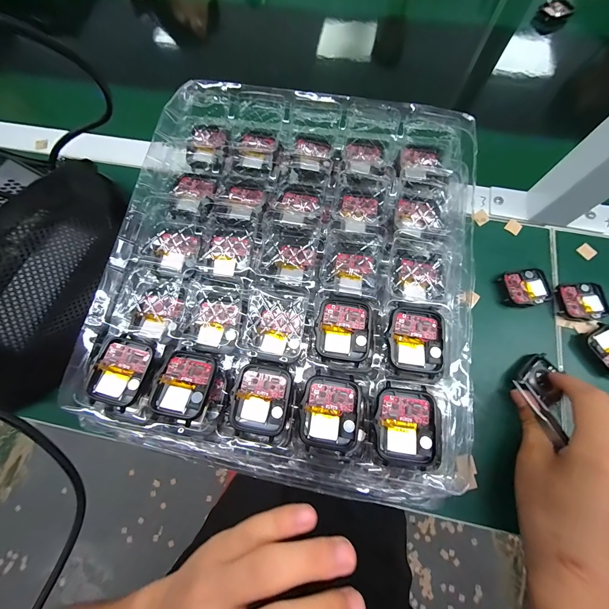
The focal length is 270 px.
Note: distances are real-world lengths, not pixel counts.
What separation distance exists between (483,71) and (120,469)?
1.413m

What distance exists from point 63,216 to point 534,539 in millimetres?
449

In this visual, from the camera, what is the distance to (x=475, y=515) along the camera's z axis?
9.05 inches

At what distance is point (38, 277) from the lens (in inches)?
9.10

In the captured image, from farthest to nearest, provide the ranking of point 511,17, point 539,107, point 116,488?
point 116,488
point 539,107
point 511,17

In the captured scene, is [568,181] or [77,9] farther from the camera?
[77,9]

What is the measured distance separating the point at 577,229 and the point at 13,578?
151.4cm

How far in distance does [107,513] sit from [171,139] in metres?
1.096

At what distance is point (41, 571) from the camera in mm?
816

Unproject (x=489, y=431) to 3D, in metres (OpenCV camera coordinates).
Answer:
(0.167, 0.115, 0.248)

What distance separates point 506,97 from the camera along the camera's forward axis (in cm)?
56.0

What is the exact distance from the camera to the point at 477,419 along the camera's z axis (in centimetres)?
25.5

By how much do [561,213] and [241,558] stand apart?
0.402 m

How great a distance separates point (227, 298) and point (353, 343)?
10.1 cm

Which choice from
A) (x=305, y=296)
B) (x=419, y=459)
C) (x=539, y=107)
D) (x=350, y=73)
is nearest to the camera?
(x=419, y=459)

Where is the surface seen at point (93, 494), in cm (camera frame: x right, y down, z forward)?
(-64.9, 58.5, 84.4)

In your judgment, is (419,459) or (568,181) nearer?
(419,459)

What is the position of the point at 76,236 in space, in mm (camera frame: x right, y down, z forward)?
(-207, -62, 249)

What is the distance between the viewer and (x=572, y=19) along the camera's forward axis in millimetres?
446

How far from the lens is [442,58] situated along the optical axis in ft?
5.439

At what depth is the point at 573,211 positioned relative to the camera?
0.278m

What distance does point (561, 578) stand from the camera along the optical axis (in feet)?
0.581

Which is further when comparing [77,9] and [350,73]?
[350,73]
